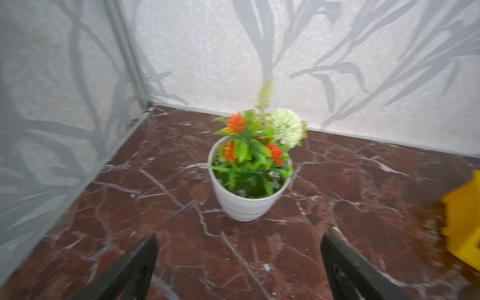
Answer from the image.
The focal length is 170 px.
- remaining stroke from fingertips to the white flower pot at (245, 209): 5 in.
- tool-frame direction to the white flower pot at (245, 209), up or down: Down.
